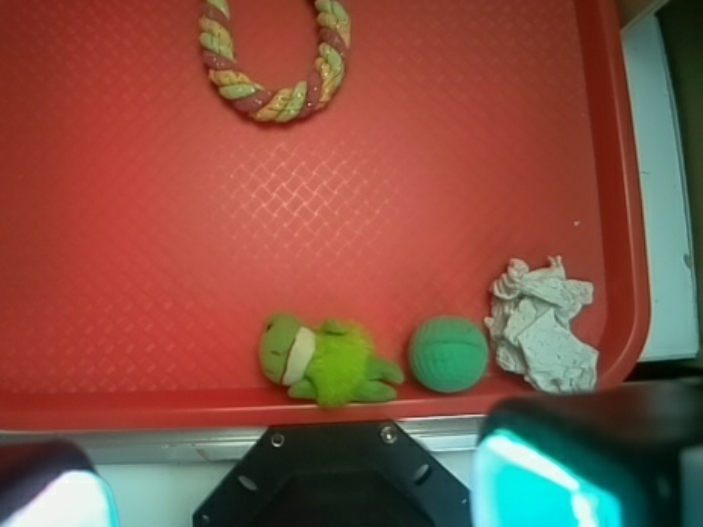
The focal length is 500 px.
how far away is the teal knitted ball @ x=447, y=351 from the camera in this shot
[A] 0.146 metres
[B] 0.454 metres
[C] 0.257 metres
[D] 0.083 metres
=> C
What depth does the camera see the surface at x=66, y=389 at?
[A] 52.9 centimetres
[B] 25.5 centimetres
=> B
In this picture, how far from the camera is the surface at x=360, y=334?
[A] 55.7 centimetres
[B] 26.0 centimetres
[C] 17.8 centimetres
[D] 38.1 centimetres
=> B
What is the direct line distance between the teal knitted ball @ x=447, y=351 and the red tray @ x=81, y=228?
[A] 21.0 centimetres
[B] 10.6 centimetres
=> A
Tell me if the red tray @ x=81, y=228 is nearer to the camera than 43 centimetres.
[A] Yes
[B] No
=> A
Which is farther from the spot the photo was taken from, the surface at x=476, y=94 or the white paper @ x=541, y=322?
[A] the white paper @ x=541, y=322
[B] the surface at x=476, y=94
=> B
